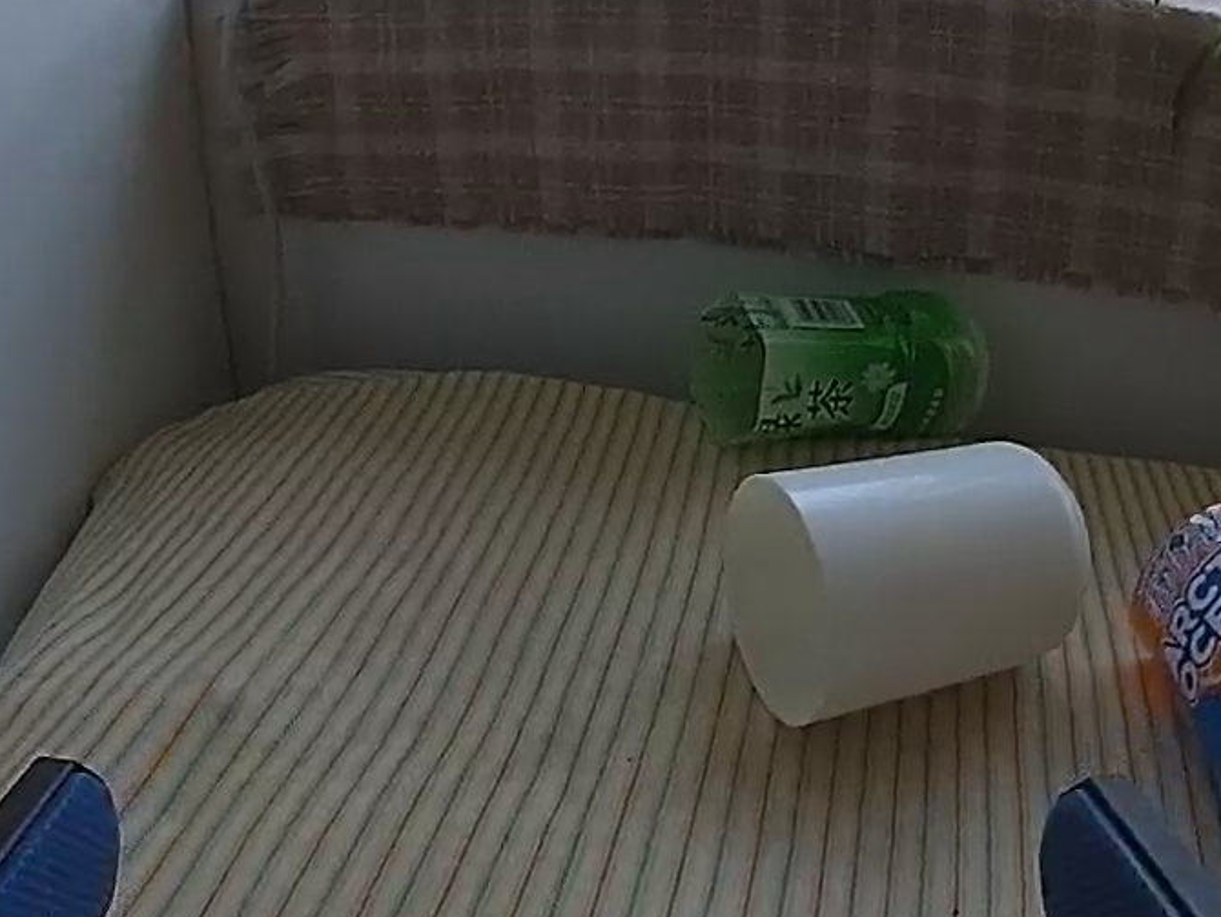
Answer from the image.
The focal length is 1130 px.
A person stands in front of the camera, facing it. Which of their hands, left or right, is farther from the plain white cup? Answer: Right.
Would taping a card over the right half of the image leave the plain white cup mostly uncovered? Answer: No.
